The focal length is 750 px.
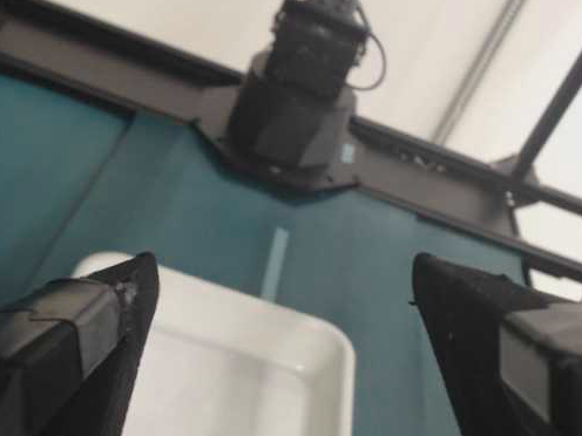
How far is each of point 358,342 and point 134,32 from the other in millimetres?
486

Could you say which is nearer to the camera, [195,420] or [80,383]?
[80,383]

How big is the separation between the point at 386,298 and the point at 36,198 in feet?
1.059

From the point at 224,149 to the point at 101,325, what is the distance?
2.144ft

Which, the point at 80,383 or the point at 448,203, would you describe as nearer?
the point at 80,383

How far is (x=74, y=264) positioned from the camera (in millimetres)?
581

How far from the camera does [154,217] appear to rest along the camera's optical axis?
66.1 cm

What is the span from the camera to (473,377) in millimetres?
139

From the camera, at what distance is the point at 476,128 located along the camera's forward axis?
4.530ft

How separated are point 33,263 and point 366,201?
0.374m

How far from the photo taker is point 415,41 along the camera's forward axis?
131.3cm

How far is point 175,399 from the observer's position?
52.3cm

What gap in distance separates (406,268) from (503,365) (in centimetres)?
62.7

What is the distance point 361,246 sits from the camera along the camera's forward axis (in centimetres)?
74.3

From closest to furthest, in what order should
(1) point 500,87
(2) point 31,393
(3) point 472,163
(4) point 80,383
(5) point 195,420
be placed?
1. (2) point 31,393
2. (4) point 80,383
3. (5) point 195,420
4. (3) point 472,163
5. (1) point 500,87

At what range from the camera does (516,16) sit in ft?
4.152

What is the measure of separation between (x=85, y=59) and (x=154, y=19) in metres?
0.531

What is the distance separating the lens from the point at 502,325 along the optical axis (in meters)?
0.119

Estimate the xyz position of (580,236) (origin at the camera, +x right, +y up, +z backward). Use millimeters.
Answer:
(382, -24, -981)

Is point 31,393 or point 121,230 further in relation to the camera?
point 121,230

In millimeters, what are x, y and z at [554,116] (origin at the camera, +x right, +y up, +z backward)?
(321, 124, -906)

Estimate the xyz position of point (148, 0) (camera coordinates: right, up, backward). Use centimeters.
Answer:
(-25.0, 38.2, -132.1)

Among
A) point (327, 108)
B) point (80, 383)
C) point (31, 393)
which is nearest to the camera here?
point (31, 393)
